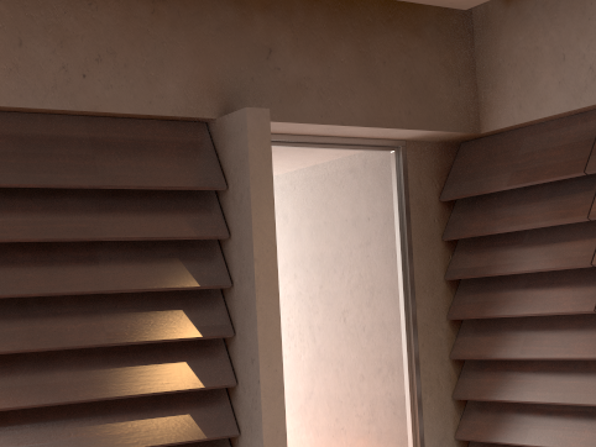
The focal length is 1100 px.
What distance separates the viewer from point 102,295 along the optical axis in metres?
4.12

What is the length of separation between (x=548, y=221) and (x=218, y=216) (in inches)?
54.8

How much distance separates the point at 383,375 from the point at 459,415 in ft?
1.51

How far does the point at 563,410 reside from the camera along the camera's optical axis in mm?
4622

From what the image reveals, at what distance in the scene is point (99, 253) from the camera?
162 inches

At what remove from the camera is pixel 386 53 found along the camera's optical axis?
15.9 ft

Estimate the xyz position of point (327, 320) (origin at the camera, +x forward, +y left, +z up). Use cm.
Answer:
(490, -13, -43)

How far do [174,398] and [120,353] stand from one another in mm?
275

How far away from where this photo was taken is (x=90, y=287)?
400 centimetres

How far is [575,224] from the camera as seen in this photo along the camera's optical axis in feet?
15.0

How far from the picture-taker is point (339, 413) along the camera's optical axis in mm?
4881

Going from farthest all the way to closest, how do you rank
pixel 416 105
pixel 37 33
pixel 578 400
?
pixel 416 105
pixel 578 400
pixel 37 33

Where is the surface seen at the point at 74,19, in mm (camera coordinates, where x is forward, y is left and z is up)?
(4148, 812, 752)

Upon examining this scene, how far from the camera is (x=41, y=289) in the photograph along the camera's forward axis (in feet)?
12.8

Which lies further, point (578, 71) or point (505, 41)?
point (505, 41)

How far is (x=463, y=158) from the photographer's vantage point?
5.25 meters

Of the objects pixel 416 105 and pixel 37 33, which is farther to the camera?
pixel 416 105

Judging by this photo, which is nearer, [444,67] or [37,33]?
[37,33]

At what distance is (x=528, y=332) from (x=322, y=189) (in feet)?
3.68

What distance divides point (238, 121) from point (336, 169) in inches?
34.4

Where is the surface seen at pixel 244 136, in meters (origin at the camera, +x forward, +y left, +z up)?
(4.20, 0.20, 0.33)

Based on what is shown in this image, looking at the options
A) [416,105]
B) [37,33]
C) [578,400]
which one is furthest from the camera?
[416,105]

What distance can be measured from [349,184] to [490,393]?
1.15 meters
